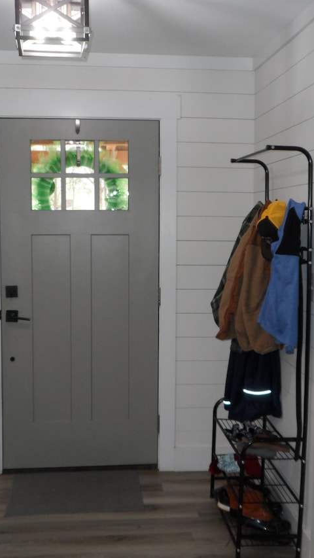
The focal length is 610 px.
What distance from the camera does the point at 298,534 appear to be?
9.58ft

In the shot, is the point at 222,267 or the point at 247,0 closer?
the point at 247,0

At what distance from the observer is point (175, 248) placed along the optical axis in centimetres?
379

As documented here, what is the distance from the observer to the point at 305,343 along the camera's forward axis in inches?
109

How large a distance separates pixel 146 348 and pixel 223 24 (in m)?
1.91

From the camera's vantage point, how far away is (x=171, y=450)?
3.88 m

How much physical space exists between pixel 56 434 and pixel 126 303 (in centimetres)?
93

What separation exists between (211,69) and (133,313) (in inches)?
62.1

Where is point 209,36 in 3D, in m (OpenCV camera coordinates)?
(0.28, -1.31, 3.32)

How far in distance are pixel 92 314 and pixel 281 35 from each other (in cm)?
191

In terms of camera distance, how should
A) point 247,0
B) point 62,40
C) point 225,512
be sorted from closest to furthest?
point 62,40
point 247,0
point 225,512

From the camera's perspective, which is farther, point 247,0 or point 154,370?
point 154,370

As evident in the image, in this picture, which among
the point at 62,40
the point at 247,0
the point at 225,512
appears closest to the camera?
the point at 62,40

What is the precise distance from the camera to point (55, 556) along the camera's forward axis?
114 inches

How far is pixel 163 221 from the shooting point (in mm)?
3770

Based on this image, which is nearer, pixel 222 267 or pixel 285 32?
pixel 285 32

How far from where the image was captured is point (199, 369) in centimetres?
388

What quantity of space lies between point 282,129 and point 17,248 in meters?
1.69

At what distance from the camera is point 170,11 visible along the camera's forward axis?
9.54 feet

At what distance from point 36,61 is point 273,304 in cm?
206

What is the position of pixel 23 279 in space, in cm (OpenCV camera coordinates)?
(-81, 0, 372)

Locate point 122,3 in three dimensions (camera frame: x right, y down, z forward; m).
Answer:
(-0.16, -1.25, 2.78)

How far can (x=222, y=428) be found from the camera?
3287 mm
